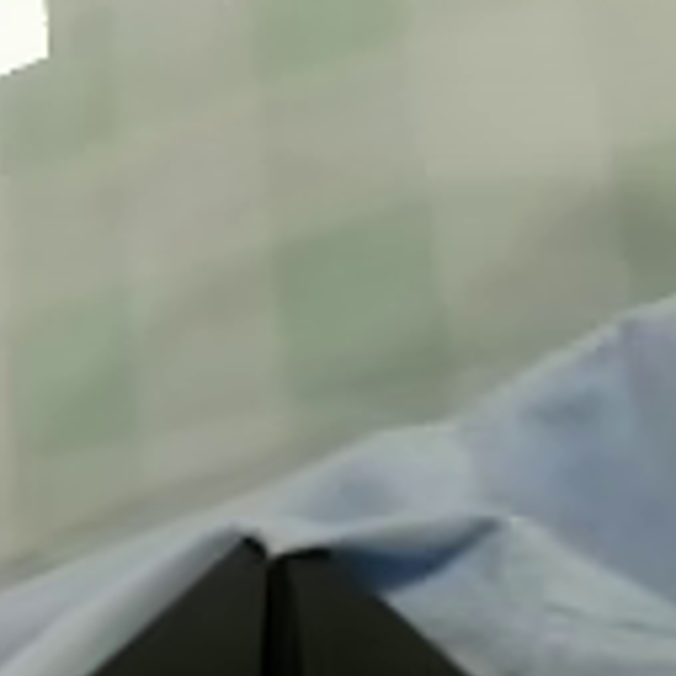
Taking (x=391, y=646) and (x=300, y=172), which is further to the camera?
(x=300, y=172)

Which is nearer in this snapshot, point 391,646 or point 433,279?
point 391,646

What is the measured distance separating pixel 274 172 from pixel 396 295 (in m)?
0.042

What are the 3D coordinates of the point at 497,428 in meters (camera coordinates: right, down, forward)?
(0.030, 0.017, 0.235)

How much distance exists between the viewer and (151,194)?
0.937 ft

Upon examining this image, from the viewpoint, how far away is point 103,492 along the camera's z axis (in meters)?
0.276

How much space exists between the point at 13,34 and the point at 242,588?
199mm

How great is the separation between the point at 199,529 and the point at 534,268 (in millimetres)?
91

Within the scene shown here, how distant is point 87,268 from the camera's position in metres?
0.289

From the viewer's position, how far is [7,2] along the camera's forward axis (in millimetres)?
316

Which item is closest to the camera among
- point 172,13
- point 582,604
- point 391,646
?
point 391,646

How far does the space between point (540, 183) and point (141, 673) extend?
14.5 cm

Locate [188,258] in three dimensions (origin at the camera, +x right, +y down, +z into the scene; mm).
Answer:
(-34, -18, 278)

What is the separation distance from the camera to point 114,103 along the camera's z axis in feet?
0.966

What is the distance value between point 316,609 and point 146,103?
16.6 cm

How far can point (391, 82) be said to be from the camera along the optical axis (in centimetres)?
26.6

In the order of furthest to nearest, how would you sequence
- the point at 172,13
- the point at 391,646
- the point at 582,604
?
the point at 172,13
the point at 582,604
the point at 391,646

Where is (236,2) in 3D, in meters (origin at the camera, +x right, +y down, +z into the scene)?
(-0.024, -0.079, 0.286)

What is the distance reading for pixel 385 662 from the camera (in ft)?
0.465

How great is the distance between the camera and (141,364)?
27.8 cm

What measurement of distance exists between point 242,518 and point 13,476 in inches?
2.50

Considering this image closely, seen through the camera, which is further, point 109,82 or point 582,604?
point 109,82

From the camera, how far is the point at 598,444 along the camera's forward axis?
225 mm
